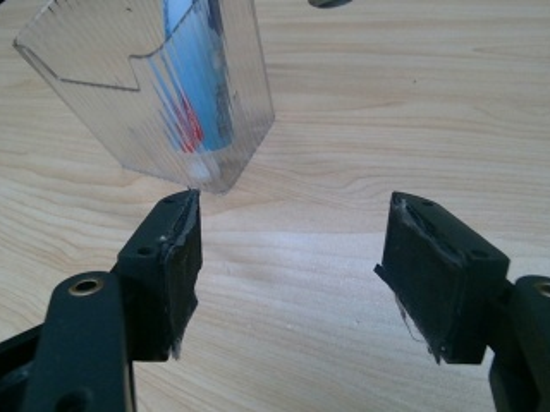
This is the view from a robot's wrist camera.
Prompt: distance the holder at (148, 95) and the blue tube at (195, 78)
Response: 2.4 cm

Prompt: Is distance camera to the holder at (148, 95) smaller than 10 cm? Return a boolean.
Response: false

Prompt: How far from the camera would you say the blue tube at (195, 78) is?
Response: 18.2 cm

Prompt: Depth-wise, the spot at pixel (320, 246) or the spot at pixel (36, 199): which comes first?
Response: the spot at pixel (320, 246)

